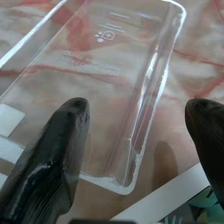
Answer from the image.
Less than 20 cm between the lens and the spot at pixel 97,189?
yes

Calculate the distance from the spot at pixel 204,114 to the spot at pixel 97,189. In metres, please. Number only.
0.067

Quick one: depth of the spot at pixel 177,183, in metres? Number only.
0.110

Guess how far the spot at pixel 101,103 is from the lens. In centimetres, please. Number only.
13.8

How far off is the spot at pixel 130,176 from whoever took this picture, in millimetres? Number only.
111

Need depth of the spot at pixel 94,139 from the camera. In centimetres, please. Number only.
12.2

